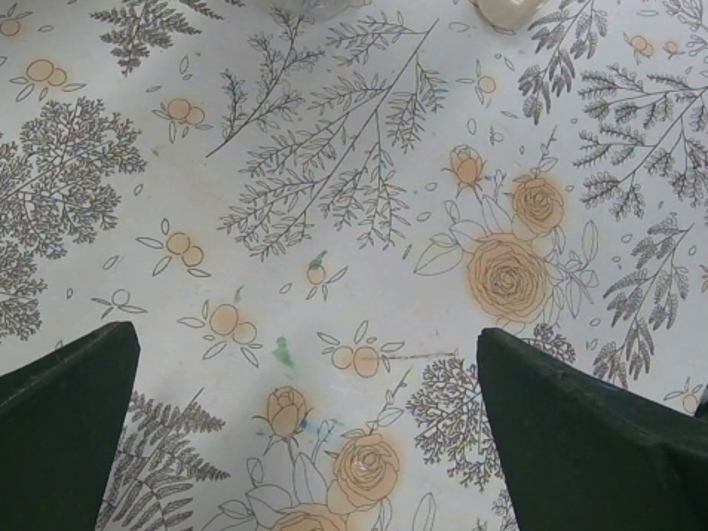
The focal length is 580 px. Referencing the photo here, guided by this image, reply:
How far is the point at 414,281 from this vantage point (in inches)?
10.15

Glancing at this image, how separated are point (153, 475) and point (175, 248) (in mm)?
89

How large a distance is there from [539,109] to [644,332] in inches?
4.70

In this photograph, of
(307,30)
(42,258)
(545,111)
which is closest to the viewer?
(42,258)

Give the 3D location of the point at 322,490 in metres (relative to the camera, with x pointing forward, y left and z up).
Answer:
(0.226, 0.012, -0.088)

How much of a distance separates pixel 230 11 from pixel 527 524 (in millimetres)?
243

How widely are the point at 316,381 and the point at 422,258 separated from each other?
7.2cm

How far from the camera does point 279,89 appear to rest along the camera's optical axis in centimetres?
26.4

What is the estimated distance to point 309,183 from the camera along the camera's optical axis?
25.6 cm

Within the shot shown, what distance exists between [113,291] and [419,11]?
200 millimetres

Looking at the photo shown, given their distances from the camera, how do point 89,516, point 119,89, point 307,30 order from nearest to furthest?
point 89,516 < point 119,89 < point 307,30

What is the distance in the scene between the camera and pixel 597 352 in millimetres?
272

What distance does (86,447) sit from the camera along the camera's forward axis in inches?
4.50

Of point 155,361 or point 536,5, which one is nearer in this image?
point 155,361

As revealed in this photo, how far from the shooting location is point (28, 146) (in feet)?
0.749

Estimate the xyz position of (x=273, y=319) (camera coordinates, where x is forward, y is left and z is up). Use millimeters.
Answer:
(237, 33, -22)

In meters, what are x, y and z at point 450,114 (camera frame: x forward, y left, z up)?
(0.284, -0.046, 0.072)

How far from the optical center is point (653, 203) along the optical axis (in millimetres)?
301

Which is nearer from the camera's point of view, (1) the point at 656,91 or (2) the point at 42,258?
(2) the point at 42,258

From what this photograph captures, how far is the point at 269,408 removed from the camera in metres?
0.228

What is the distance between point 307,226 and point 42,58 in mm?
135

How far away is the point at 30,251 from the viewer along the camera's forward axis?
0.219 meters
